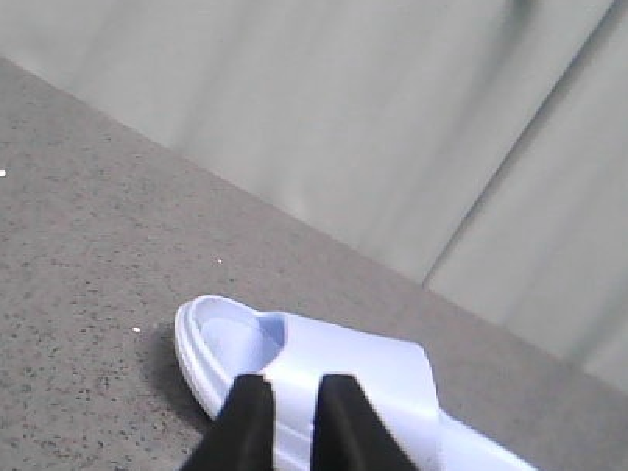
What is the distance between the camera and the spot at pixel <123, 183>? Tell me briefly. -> About 52.4 centimetres from the camera.
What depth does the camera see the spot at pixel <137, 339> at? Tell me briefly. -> 37.5 centimetres or so.
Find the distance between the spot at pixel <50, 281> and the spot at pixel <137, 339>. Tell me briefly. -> Around 5.1 centimetres.
